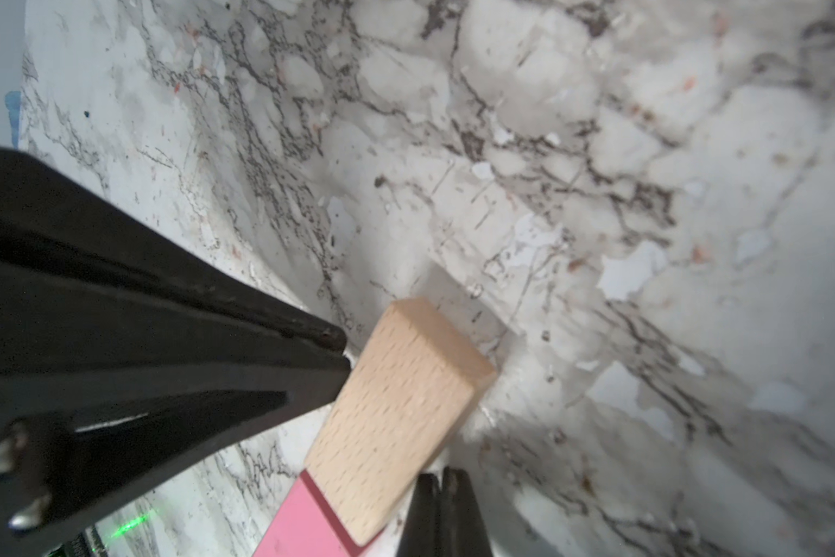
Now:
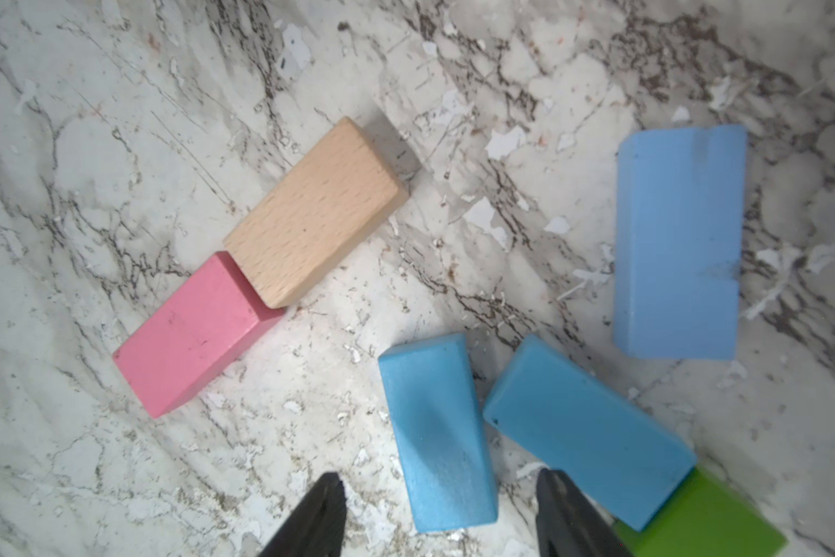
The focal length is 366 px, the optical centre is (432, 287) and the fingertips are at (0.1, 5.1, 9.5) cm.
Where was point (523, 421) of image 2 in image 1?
out of view
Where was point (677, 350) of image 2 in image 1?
out of view
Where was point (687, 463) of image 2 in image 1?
out of view
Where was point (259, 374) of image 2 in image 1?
out of view
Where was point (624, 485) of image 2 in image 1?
out of view
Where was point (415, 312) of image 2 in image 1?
[546, 540]
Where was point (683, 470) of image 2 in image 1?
out of view
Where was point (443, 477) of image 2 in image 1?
out of view
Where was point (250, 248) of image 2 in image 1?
[328, 471]
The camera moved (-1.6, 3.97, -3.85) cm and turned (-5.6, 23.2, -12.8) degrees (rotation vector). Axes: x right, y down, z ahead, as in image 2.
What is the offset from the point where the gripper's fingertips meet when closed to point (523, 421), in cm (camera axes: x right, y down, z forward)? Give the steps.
In image 1: out of view, so can't triangulate
Depth ~ 11.5 cm
Right of the camera ~ 2.9 cm
Down from the camera ~ 3.9 cm
Offset = (right, down, depth) - fingertips = (2.9, 3.9, 11.5) - (0.1, 5.1, 9.5) = (2.8, -1.2, 2.0) cm
Between the fingers? no
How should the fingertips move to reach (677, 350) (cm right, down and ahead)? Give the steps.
In image 1: out of view, so can't triangulate
Depth ~ 10.5 cm
Right of the camera = (x - centre x) * depth / focal length = (677 - 432) * 10.5 / 366 = 7.0 cm
Down from the camera = (y - centre y) * depth / focal length = (350 - 287) * 10.5 / 366 = 1.8 cm
Offset = (right, down, depth) - fingertips = (7.0, 1.8, 10.5) - (0.1, 5.1, 9.5) = (6.9, -3.3, 1.0) cm
Between the fingers? no
